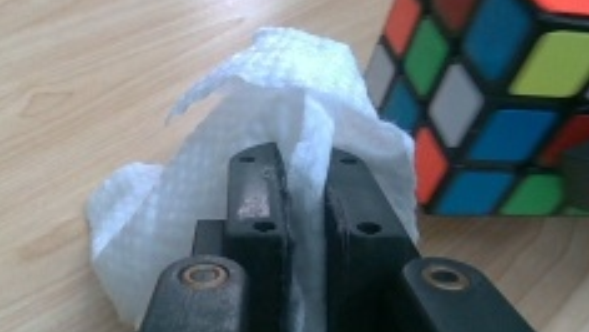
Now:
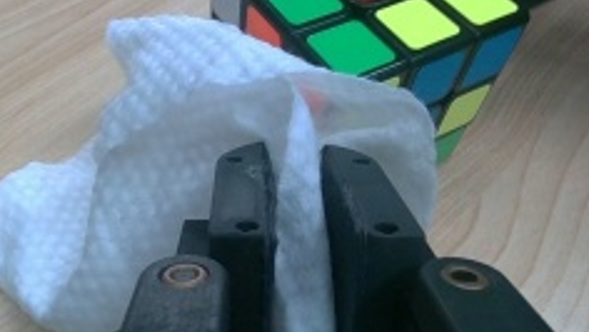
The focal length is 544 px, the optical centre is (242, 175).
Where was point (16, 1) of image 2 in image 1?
[150, 23]
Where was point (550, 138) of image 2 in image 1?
out of view
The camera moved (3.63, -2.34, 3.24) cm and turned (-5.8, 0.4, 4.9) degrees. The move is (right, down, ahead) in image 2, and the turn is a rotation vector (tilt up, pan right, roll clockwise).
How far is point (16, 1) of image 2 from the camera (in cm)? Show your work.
Match in image 1: (150, 23)
Lens distortion: small
Without the rotation = (150, 23) rotated by (5.8, -0.4, -4.9) degrees = (127, -29)
Parallax in x = 127 - 16 = 111 px
Pixels from centre = 127 - 242 = -115 px
Depth = (focal length * move right - pixels from centre * move ahead) / parallax = (544 * 3.63 - (-115) * 3.24) / 111 = (1974.72 - (-372.6)) / 111 = 2347.32 / 111 = 21.1 cm
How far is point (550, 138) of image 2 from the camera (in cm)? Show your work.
Match in image 1: out of view, so can't triangulate
Estimated depth ≈ 17.9 cm
